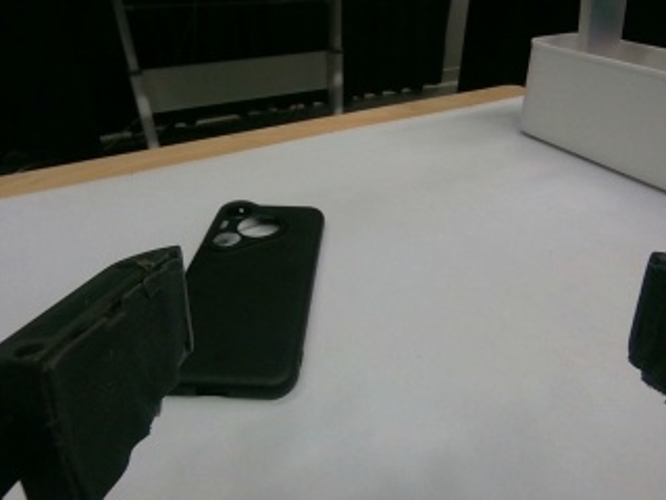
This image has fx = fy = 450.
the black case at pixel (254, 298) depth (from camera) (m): 0.256
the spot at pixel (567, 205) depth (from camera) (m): 0.359
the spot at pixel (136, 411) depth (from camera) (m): 0.072
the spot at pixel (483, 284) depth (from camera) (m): 0.279
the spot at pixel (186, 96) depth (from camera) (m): 1.678
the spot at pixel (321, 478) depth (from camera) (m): 0.182
